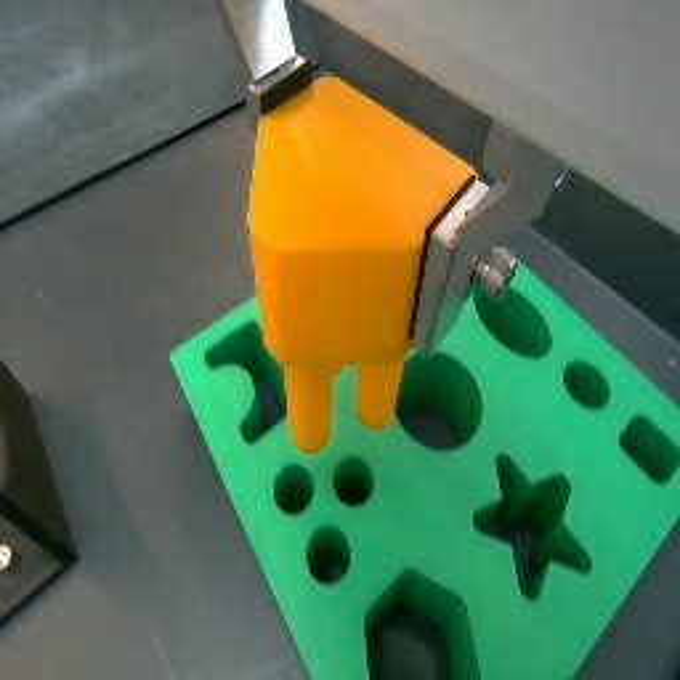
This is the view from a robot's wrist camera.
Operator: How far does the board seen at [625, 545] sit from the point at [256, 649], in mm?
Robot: The distance is about 196 mm.
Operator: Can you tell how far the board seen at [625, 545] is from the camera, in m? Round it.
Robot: Maybe 0.20 m.
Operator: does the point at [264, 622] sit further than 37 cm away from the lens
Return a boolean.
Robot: false
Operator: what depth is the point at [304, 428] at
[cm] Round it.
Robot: Around 17 cm.
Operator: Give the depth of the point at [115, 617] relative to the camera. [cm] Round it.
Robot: That's 24 cm.
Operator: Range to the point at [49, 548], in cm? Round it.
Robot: About 23 cm.
